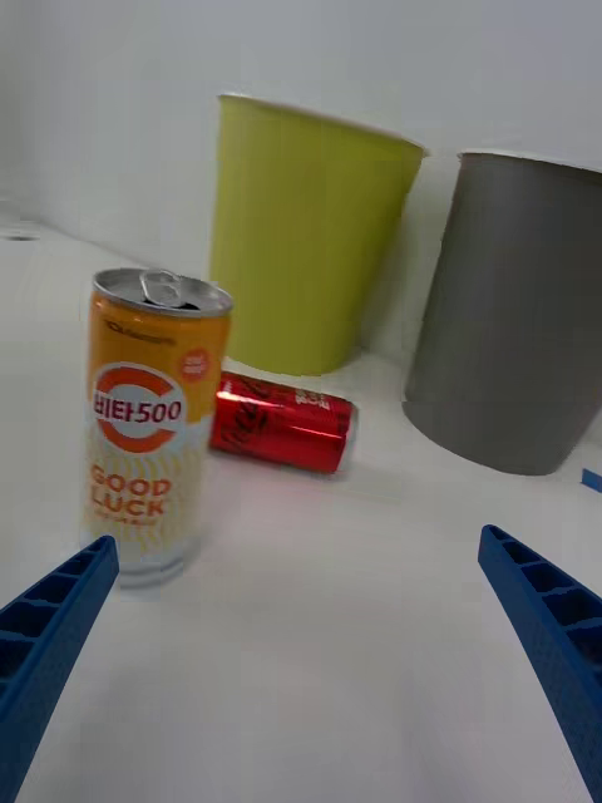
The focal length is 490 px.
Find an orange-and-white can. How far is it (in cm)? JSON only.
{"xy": [153, 428], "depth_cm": 18.3}
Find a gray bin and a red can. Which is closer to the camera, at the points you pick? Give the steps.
Gray bin: at (514, 314), depth ≈ 35.9 cm
Red can: at (281, 422), depth ≈ 31.4 cm
Depths: 31.4 < 35.9
Closer: red can
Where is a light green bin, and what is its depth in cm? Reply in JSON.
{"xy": [307, 239], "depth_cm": 42.5}
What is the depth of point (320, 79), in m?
0.543
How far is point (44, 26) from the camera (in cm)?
72.4
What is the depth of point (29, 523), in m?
0.243
